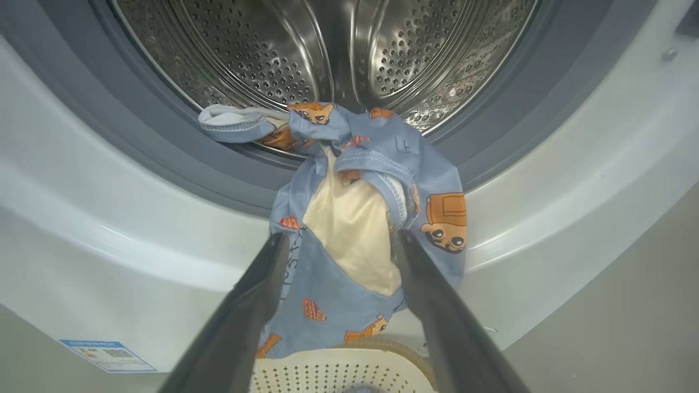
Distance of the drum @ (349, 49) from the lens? 0.424 meters.
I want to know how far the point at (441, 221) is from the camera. 0.193 meters.
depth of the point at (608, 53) 0.139 meters.
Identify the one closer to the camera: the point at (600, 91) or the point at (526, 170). The point at (600, 91).
